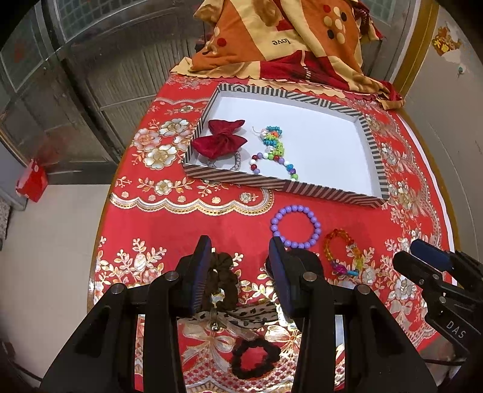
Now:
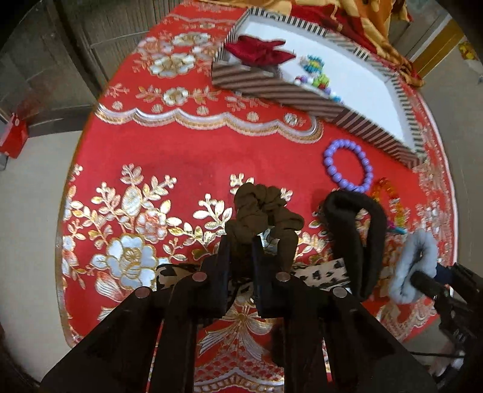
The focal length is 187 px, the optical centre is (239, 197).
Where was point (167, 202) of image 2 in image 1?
[162, 263]
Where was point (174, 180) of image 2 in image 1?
[165, 250]
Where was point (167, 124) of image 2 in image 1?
[158, 210]
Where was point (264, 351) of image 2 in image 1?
[229, 365]
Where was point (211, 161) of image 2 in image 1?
[187, 237]
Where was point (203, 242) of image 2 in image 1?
hidden
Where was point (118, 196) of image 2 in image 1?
[131, 259]
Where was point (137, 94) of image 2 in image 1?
[138, 185]
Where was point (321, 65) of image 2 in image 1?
[279, 133]
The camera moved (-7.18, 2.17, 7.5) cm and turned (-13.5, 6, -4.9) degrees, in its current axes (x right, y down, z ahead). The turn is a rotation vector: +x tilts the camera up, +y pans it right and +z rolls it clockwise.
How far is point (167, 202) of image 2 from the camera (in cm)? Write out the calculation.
Match in image 1: (162, 263)
Lens distortion: too large to triangulate
Depth by eye ≈ 15.0 cm
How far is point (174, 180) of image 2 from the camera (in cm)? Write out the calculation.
Match in image 1: (165, 250)
Lens distortion: too large to triangulate
Depth by eye ≈ 15.5 cm
